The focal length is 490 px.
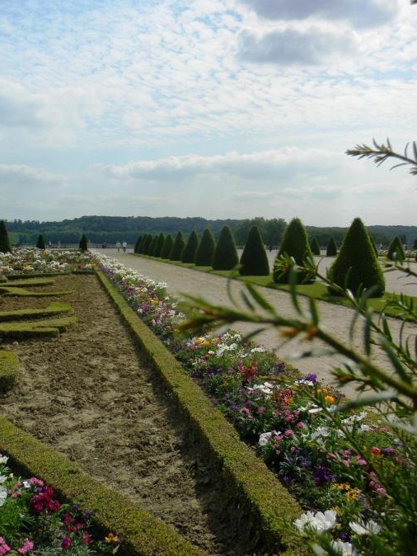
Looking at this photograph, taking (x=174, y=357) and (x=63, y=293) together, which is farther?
(x=63, y=293)

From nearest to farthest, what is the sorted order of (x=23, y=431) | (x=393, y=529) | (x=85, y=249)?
(x=393, y=529), (x=23, y=431), (x=85, y=249)

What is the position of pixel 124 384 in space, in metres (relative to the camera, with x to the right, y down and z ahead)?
(-1.07, 1.36, 6.29)

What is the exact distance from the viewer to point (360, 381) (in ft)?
3.30

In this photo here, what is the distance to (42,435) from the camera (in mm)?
4766

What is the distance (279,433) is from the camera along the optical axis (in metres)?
4.35

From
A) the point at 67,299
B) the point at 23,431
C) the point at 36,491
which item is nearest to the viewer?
the point at 36,491

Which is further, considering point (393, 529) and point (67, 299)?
point (67, 299)

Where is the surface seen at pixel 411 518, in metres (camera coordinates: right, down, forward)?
(0.45, 0.53, 1.12)

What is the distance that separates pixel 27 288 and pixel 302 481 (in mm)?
12980

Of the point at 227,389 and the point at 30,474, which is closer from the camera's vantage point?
the point at 30,474

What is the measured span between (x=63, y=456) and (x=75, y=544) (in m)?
1.25

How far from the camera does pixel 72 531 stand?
3.17m

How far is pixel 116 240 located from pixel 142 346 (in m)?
72.5

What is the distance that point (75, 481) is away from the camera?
3.76 m

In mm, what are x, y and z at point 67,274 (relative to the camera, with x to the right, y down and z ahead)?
(-5628, -145, 19363)

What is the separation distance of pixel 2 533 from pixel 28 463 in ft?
3.57

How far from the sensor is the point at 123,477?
161 inches

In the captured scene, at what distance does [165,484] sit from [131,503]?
0.53 m

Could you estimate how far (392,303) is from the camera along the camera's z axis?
5.31ft

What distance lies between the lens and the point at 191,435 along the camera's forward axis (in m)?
4.83

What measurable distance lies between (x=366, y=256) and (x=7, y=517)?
11949mm

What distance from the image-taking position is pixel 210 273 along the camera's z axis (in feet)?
70.9
